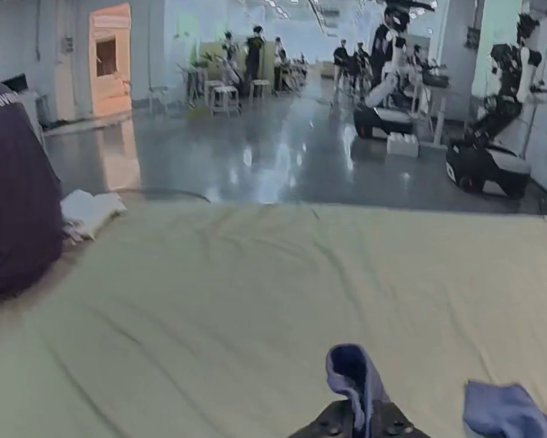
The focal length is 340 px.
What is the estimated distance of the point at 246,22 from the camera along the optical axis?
21.065 feet

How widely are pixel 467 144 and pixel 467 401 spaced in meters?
2.537

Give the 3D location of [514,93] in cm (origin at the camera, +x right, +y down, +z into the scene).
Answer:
(176.1, -105.9, 200.8)

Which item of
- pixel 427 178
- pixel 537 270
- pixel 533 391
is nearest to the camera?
pixel 533 391

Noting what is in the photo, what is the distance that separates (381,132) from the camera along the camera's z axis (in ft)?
11.853

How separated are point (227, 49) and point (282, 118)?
2.407m

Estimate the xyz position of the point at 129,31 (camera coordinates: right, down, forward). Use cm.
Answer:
(-309.9, -374.3, 587.3)

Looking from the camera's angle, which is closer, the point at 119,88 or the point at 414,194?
the point at 414,194

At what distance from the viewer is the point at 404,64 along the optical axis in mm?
3353

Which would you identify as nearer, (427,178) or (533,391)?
(533,391)

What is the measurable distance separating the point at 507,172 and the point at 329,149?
1792 millimetres

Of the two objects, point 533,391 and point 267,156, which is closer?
point 533,391

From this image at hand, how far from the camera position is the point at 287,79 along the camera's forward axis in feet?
20.950

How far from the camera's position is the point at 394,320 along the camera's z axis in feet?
1.668

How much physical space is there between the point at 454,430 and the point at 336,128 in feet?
13.951

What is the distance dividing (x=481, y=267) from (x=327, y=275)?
35.4 cm

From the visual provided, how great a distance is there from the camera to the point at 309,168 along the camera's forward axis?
2878mm

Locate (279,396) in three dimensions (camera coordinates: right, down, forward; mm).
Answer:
(-2, 230, 399)

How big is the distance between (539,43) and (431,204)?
238.4cm

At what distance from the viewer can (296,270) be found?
2.156 feet

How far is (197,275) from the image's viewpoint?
2.163 feet

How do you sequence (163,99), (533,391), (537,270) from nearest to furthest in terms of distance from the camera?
(533,391)
(537,270)
(163,99)

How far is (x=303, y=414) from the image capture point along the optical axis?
1.215 feet
